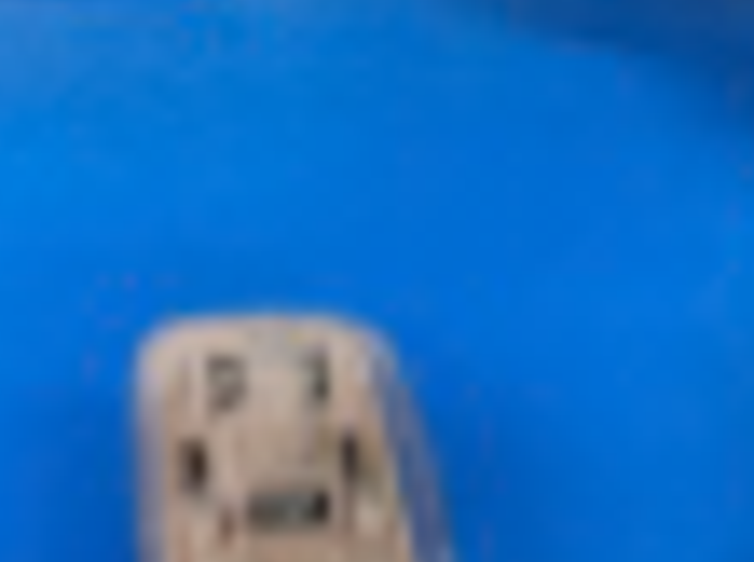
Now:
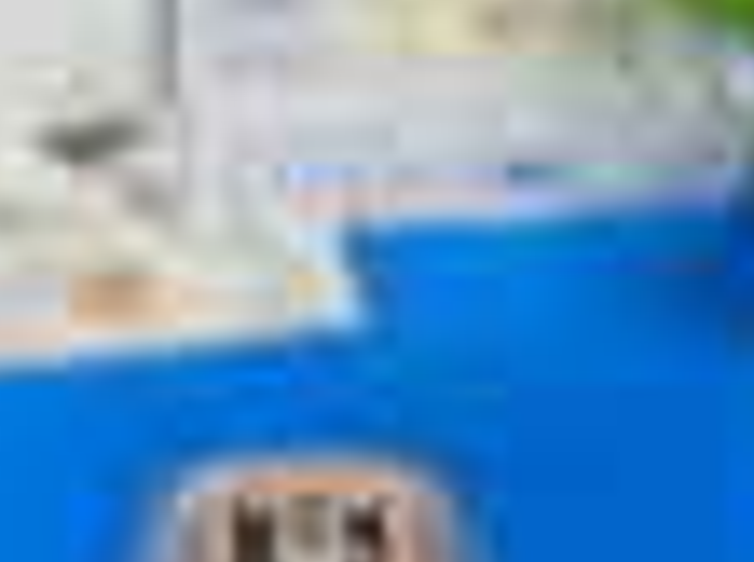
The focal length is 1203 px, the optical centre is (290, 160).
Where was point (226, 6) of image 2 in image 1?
out of view
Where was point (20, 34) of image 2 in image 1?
out of view
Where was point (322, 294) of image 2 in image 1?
out of view
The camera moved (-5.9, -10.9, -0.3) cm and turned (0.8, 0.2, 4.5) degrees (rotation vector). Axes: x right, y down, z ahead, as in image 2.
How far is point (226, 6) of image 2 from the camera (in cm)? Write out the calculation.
In image 1: out of view, so can't triangulate
Depth ≈ 45.0 cm
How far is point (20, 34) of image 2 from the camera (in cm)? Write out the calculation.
In image 1: out of view, so can't triangulate
Depth ≈ 47.1 cm
